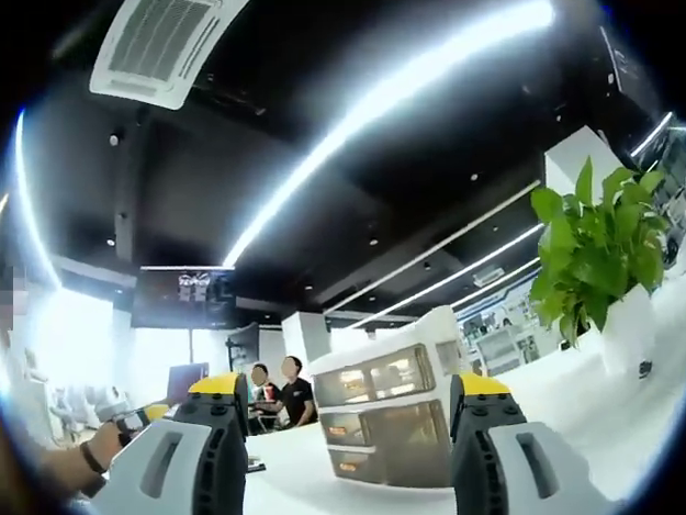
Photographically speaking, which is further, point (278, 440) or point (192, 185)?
point (192, 185)

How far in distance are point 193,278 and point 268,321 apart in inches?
159.23

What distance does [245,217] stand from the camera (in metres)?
2.56

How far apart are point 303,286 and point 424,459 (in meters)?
3.84

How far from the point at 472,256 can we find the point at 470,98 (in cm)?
316.9

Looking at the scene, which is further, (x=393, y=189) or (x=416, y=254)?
(x=416, y=254)

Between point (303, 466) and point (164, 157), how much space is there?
259.4cm

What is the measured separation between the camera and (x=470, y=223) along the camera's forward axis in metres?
3.24

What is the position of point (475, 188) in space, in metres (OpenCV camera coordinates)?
(1.792, -0.964, 2.682)

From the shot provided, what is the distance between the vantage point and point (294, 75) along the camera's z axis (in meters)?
1.43

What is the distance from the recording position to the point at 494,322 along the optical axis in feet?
14.09

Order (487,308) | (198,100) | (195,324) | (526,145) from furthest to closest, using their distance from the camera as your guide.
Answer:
(487,308) → (526,145) → (198,100) → (195,324)

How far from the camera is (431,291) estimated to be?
499.9 centimetres

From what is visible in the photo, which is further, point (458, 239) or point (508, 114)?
point (458, 239)

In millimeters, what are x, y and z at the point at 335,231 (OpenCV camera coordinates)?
(-102, -348, 3056)

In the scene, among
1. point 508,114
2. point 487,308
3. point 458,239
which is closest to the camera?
point 508,114

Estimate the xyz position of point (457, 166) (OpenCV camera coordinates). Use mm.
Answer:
(1364, -1118, 2403)

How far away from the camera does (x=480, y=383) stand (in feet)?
0.26

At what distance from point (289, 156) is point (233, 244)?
145.4 cm

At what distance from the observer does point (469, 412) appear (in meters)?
0.06

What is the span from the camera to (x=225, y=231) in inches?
104.15

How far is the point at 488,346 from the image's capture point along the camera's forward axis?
1919 mm

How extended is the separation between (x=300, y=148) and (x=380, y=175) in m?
0.93
